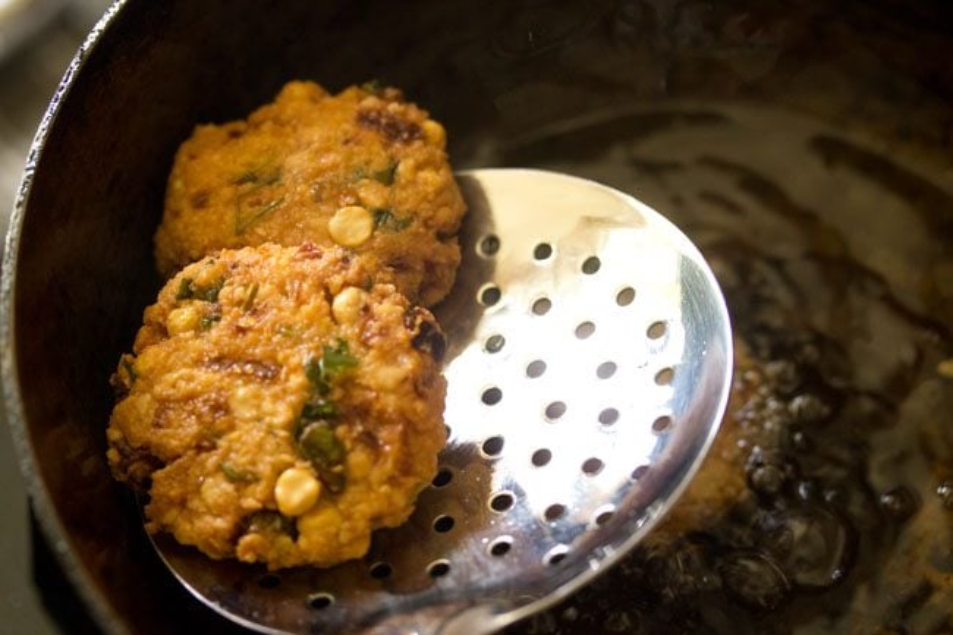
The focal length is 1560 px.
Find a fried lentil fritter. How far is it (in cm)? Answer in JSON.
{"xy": [280, 405], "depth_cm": 25.7}
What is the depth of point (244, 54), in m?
0.314
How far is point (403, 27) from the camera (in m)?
0.330
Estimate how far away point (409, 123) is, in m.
0.299
